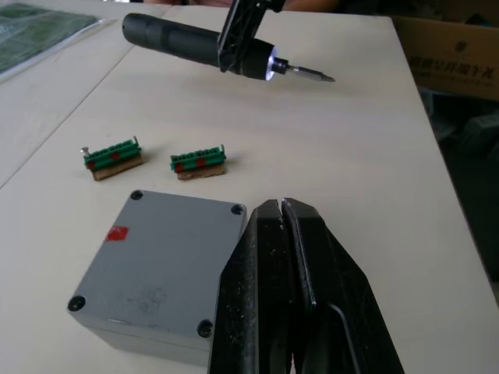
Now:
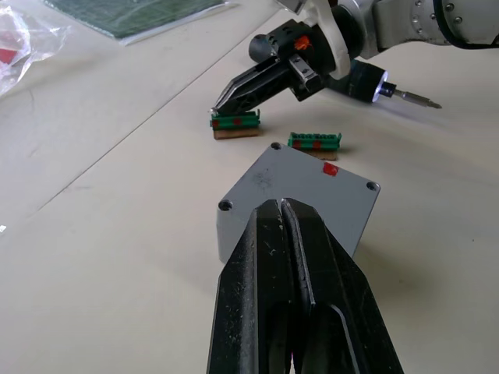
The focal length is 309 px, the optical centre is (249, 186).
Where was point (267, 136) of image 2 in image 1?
[150, 163]
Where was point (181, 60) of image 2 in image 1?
[51, 96]
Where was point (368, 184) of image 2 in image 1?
[234, 208]
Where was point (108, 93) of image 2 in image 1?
out of view
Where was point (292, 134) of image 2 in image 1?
[173, 157]
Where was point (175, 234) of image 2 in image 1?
[50, 307]
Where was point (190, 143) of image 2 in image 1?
[64, 193]
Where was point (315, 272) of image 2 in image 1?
on the gripper
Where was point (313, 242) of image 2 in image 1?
on the gripper
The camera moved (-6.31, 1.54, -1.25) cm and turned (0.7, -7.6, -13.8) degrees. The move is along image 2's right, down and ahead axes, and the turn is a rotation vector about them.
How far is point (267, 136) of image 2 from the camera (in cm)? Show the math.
In image 1: (150, 163)
Lens distortion: small
Corrected for the turn = (150, 163) rotated by (-0.7, 7.6, 13.8) degrees = (201, 150)
Disparity in x = 201 - 267 = -66 px
Pixels from centre = 201 - 249 = -48 px
Depth = (focal length * move right - pixels from centre * move ahead) / disparity = (309 * (-6.31) - (-48) * (-1.25)) / (-66) = (-1949.79 - 60) / (-66) = -2009.79 / (-66) = 30.5 cm
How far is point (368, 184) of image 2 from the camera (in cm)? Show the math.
In image 1: (234, 208)
Lens distortion: small
Corrected for the turn = (234, 208) rotated by (-0.7, 7.6, 13.8) degrees = (269, 212)
Disparity in x = 269 - 368 = -99 px
Pixels from centre = 269 - 249 = 20 px
Depth = (focal length * move right - pixels from centre * move ahead) / disparity = (309 * (-6.31) - 20 * (-1.25)) / (-99) = (-1949.79 - (-25)) / (-99) = -1924.79 / (-99) = 19.4 cm
